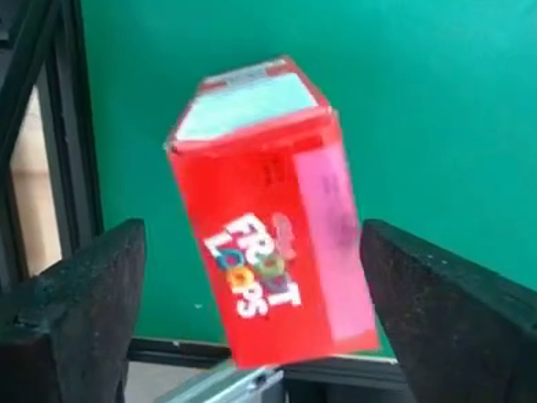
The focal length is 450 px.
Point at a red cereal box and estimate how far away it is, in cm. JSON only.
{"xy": [254, 142], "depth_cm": 10.3}
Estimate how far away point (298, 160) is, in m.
0.103
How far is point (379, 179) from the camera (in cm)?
23.6
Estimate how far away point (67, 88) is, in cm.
22.3
